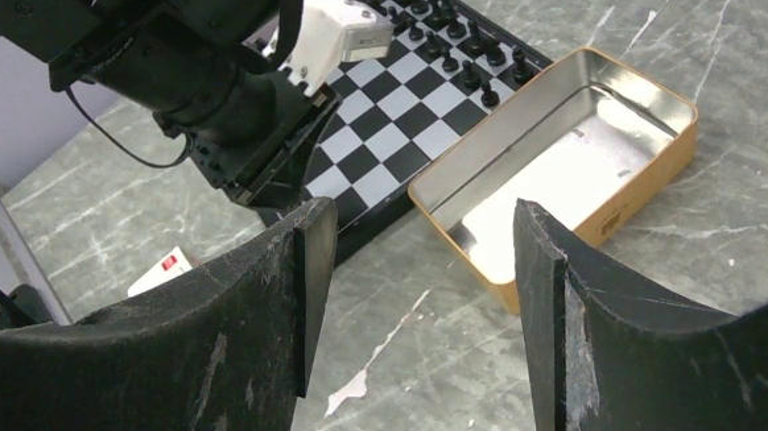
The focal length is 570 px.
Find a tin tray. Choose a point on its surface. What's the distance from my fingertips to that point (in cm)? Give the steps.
Where the fingertips would meet: pixel (422, 214), depth ≈ 14.9 cm
Tin tray: pixel (583, 144), depth ≈ 46.2 cm
Ahead = object depth - fingertip depth = 46.2 - 14.9 = 31.3 cm
Right of the fingertips ≈ 11.8 cm
Down from the fingertips ≈ -1.7 cm
Distance = √(ahead² + right² + down²) = √(31.3² + 11.8² + (-1.7)²) = 33.5 cm
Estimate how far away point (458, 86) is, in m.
0.521
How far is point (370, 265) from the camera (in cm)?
45.2
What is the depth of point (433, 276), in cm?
43.0
